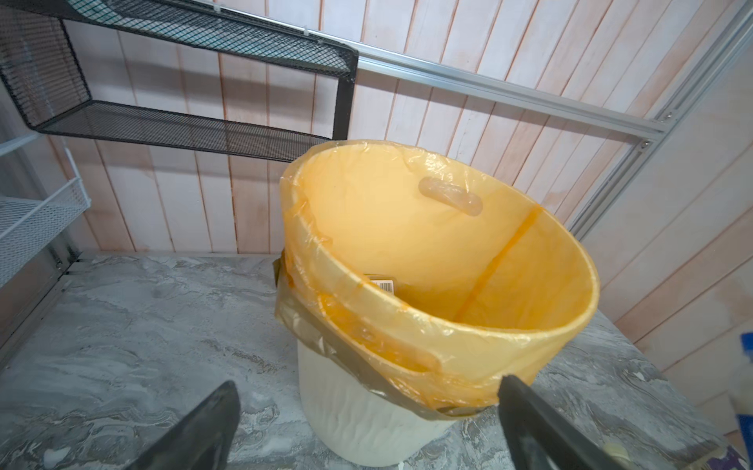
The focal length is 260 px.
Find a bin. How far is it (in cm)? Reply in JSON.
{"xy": [393, 212], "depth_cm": 37.7}
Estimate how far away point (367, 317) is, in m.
0.15
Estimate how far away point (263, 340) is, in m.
0.43
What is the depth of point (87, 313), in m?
0.40
